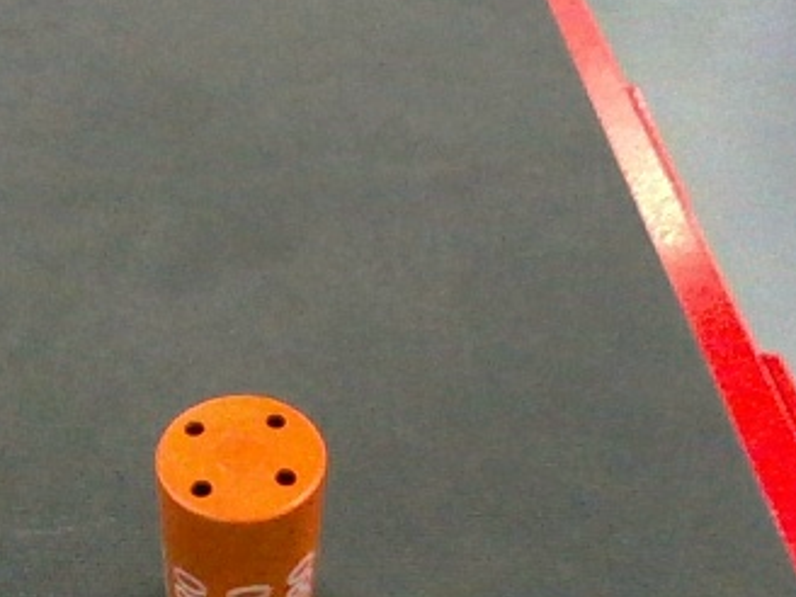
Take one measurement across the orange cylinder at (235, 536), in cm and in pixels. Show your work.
Real size ≈ 4.1 cm
Edges: (163, 536), (319, 536)
Apparent size = 319 − 163 = 156 px
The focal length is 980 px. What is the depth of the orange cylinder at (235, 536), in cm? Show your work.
Depth = focal length × real size ÷ apparent size = 980 × 4.1 ÷ 156 = 25.8 cm
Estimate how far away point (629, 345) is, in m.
0.431
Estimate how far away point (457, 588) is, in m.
0.323
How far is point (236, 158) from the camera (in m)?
0.528
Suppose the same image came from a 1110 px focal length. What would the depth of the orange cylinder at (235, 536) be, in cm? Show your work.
Depth = focal length × real size ÷ apparent size = 1110 × 4.1 ÷ 156 = 29.2 cm
